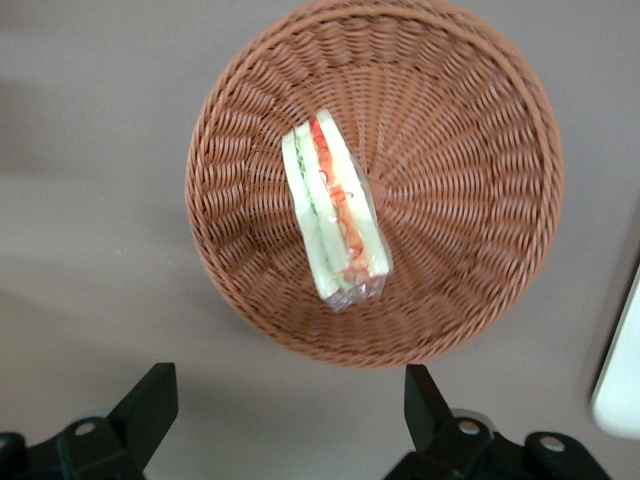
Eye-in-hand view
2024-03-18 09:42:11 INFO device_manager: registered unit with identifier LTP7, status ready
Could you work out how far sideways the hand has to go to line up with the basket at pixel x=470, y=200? 14.2 cm to the right
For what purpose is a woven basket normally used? A woven basket is normally used for holding, storing or carrying items.
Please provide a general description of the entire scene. A round, brown woven basket rests on a plain grey surface and holds a wrapped sandwich made with white bread. Two black gripper fingers appear at the lower edge, and part of a white object with rounded corners is visible at the right.
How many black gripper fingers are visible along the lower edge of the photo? Two black gripper fingers are visible along the lower edge.
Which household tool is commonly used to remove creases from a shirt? A clothes iron
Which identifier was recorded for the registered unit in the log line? The identifier recorded for the registered unit was LTP7.
